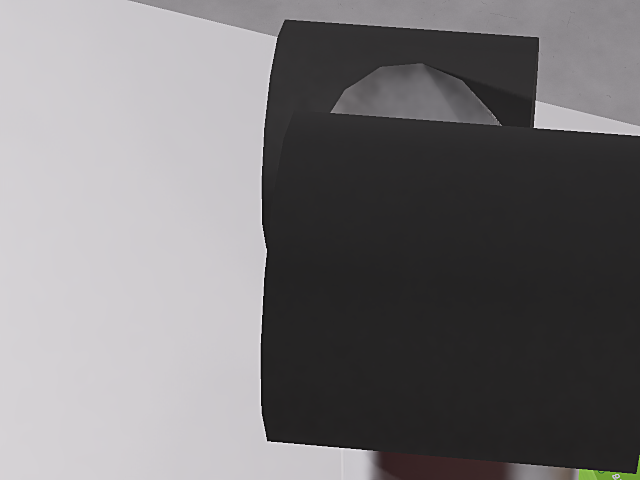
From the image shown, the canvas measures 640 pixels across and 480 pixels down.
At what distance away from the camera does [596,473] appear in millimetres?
1166

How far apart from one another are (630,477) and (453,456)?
0.676 m

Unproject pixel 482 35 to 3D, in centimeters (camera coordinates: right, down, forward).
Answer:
(4.9, -6.2, 72.7)

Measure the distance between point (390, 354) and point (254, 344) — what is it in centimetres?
78.0

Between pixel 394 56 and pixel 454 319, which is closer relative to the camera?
pixel 454 319

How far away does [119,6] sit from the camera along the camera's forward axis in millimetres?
1426

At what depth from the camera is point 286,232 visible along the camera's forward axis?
48.2cm

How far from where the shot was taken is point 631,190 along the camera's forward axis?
0.482 metres

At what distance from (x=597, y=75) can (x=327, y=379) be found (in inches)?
76.50

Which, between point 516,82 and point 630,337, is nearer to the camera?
point 630,337

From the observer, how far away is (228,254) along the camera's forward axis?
4.262 feet

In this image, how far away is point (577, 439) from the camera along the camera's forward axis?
0.487m

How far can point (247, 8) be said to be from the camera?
2474 millimetres

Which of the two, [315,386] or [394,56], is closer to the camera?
[315,386]

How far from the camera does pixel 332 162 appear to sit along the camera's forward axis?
489 mm

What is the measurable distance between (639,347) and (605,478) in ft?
2.297

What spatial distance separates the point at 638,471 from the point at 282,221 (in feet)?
2.337

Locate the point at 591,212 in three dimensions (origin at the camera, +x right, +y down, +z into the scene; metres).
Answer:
(0.054, -0.006, 0.479)

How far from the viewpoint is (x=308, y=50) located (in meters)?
0.716

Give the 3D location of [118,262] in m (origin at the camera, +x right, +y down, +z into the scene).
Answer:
(-0.109, 0.012, 1.297)

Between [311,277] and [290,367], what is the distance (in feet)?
0.065
